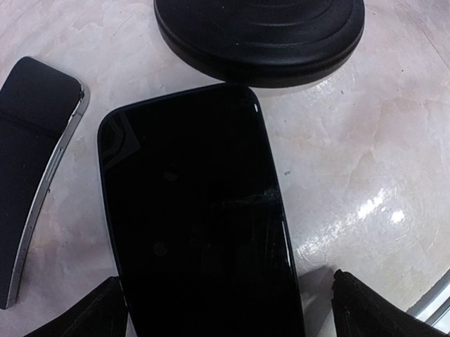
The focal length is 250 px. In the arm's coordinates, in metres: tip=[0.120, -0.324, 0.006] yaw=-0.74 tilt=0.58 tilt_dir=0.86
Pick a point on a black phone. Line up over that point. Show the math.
Black phone: at (197, 224)
Going straight down, the gripper lands at: (228, 291)
Offset right in the picture ~ -0.011 m
Offset up in the picture ~ 0.029 m
Picture right, in the arm's axes = (cos(yaw), sin(yaw)) = (cos(-0.74), sin(-0.74)) = (0.738, -0.674)
Picture up, in the arm's axes = (-sin(yaw), cos(yaw)) = (0.674, 0.738)
Move = offset right * picture right + offset up * picture up = -0.011 * (0.738, -0.674) + 0.029 * (0.674, 0.738) = (0.011, 0.029) m
Target = tip + move = (0.120, -0.324) + (0.011, 0.029) = (0.131, -0.295) m
Length of the move = sqrt(0.011**2 + 0.029**2) = 0.031 m
Already lined up (within 0.02 m)? 0.031 >= 0.02, so no
